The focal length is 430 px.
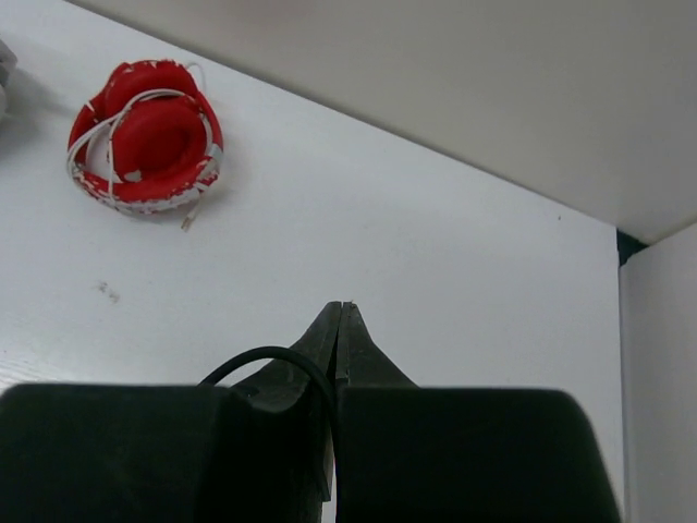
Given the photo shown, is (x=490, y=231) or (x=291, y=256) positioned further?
(x=490, y=231)

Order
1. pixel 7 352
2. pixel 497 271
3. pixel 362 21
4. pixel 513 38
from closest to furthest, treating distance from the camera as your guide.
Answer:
pixel 7 352
pixel 513 38
pixel 362 21
pixel 497 271

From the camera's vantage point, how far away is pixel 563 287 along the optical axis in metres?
0.528

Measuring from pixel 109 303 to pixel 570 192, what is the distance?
1.806ft

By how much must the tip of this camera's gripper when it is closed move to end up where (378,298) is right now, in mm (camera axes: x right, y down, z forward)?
(27, 23, 306)

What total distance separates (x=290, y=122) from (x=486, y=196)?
0.869 feet

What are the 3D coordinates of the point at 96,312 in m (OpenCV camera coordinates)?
(-0.233, 0.048, 0.377)

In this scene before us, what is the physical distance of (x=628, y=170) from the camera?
502mm

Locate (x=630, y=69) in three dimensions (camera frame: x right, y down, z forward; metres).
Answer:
(0.256, -0.178, 0.397)

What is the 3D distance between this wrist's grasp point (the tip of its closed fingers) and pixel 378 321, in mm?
300

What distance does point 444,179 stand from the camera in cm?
54.7

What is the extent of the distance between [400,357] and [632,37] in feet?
1.188

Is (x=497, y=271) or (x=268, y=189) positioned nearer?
(x=268, y=189)

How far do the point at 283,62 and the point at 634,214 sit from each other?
0.491 m

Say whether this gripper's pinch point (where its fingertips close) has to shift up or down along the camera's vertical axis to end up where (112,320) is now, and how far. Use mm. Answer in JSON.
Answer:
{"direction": "down", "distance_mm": 37}

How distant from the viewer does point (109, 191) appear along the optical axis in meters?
0.379

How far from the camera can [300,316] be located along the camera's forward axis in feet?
1.395

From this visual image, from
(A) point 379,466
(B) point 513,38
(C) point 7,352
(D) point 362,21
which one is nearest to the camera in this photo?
(A) point 379,466

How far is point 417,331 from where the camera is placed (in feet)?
1.482

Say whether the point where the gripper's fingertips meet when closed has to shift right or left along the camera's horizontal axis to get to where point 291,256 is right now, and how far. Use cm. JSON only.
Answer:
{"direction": "left", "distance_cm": 6.4}

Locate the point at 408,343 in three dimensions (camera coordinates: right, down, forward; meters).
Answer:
(0.053, 0.088, 0.444)

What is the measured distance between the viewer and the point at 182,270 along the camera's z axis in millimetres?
412

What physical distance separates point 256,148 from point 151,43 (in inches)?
7.47

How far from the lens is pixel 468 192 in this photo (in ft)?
1.801

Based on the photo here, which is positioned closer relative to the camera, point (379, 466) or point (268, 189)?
point (379, 466)

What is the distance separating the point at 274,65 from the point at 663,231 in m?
0.553

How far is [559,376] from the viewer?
0.476 metres
